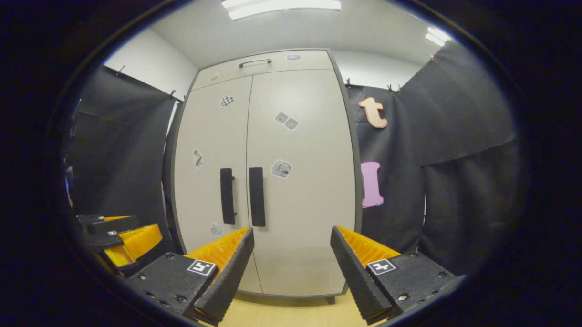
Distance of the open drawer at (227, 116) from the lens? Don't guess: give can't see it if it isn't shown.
can't see it
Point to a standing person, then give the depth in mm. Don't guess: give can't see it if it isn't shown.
can't see it
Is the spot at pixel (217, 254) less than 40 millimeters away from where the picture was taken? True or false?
false
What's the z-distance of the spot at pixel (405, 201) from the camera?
The camera is separated from the spot at pixel (405, 201) by 797 millimeters.
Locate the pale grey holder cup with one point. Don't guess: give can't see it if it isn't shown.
can't see it
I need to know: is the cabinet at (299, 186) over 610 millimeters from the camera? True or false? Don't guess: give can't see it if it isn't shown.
false
